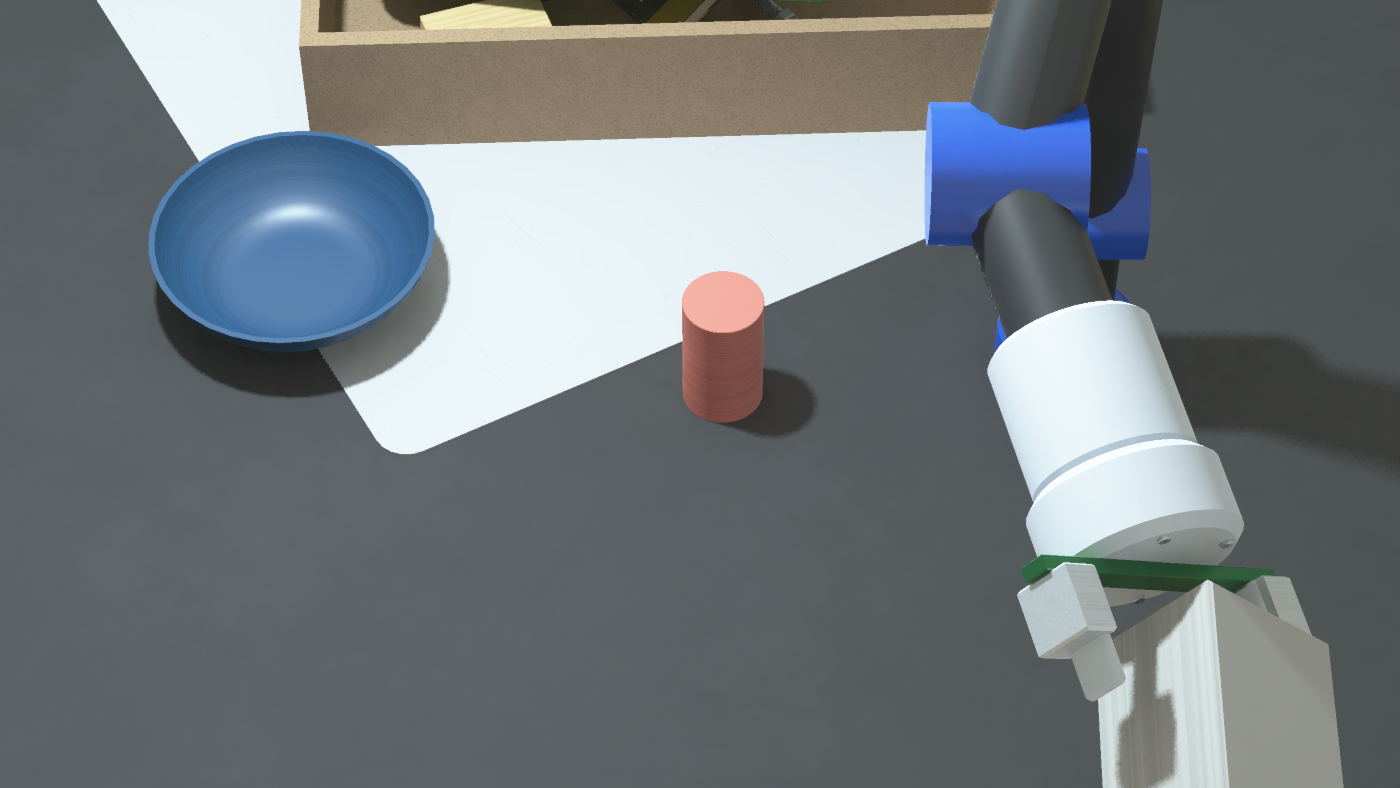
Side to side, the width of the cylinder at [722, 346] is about 0.04 m.
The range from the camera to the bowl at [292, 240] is 1.76 m.
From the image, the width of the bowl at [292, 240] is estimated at 0.14 m.
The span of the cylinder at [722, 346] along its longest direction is 0.08 m.
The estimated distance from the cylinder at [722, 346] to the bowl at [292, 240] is 0.25 m.
